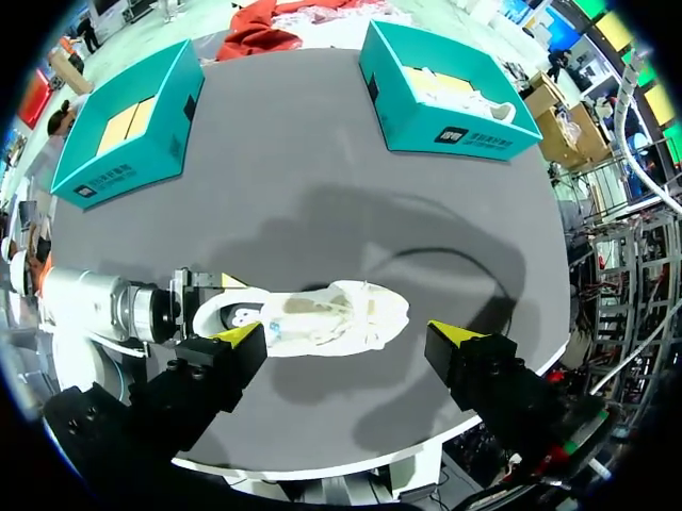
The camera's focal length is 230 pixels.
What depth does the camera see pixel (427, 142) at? 37.0 centimeters.
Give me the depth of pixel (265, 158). 36.2 centimeters.
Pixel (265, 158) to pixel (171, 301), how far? 28.0 centimeters.
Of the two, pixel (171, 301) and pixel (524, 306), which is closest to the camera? Pixel (171, 301).
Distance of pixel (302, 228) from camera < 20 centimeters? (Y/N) N.
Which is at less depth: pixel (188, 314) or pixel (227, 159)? Pixel (188, 314).
